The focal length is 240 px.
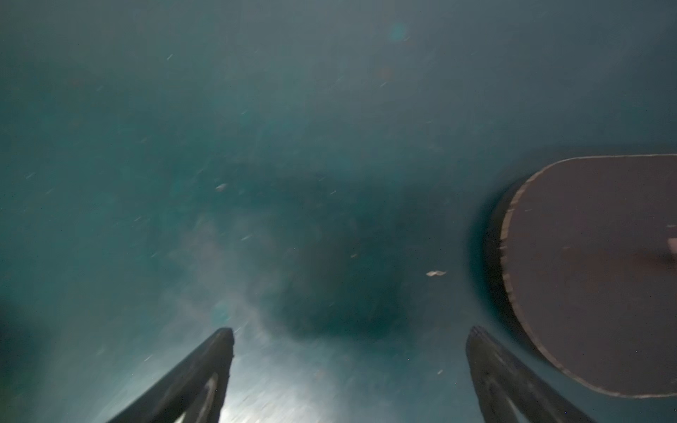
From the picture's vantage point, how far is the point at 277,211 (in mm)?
158

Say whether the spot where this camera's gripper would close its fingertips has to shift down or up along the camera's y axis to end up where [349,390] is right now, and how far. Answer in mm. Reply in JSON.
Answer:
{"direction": "down", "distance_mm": 48}

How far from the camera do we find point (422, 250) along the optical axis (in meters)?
0.154

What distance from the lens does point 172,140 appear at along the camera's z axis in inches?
6.63

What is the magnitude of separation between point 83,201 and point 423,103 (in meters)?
0.244

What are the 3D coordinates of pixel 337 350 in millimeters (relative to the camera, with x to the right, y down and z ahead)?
(-4, 80, 142)

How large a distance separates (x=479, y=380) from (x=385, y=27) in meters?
0.220

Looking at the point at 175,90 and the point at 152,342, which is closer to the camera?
the point at 152,342

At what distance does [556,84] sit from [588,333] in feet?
0.537

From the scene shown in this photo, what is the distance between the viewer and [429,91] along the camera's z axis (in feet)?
0.585

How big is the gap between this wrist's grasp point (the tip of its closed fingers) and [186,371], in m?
0.054

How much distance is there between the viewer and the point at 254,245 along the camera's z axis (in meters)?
0.154

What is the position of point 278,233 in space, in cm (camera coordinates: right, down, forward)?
(-4.3, 1.5, 15.6)

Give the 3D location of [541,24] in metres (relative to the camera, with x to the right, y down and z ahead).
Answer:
(0.161, -0.139, 0.192)

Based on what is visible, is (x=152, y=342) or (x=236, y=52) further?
(x=236, y=52)

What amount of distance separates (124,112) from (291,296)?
0.174 metres

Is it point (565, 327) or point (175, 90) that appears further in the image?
point (175, 90)

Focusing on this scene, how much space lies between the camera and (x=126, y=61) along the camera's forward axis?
0.595ft

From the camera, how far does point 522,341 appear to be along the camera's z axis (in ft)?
0.459

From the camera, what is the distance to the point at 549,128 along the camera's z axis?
17.3 centimetres

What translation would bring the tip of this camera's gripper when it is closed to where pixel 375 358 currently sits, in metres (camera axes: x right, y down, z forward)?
(0.018, 0.033, 0.046)

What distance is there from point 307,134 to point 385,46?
0.300 feet

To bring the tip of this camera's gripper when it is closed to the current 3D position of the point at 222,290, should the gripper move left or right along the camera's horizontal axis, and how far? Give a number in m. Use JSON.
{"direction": "left", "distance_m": 0.076}

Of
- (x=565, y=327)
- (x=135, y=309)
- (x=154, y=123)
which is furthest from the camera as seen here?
(x=154, y=123)

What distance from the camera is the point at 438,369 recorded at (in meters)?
0.140

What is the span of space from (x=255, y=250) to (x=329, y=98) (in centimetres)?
11.4

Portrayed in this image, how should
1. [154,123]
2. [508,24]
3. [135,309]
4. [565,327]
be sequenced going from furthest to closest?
[508,24], [154,123], [135,309], [565,327]
